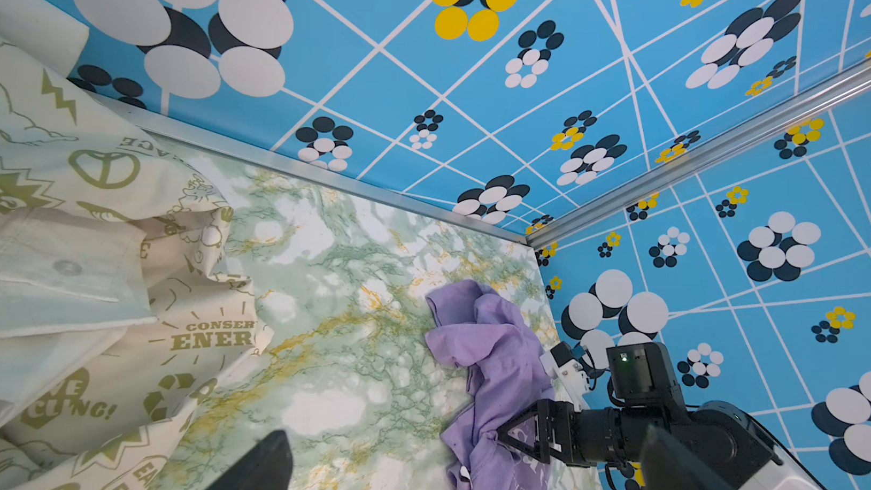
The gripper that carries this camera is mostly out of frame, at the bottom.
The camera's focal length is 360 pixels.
Is the cloth at (x=483, y=337) less than 70 cm away from the gripper tips or not? (yes/no)
Yes
